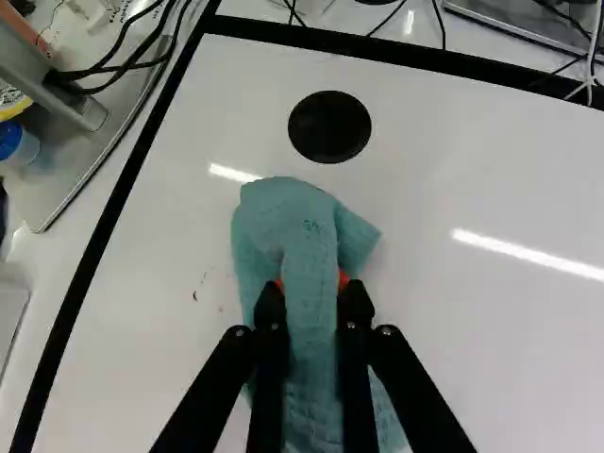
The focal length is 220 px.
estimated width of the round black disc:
8.9 cm
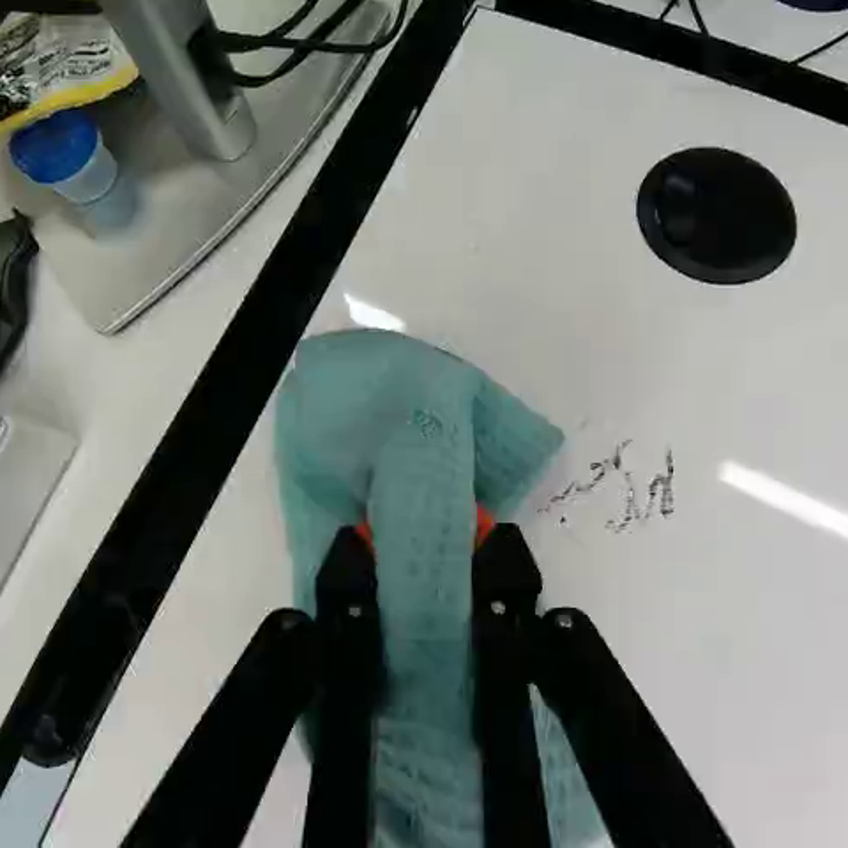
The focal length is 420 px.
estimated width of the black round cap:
9.1 cm
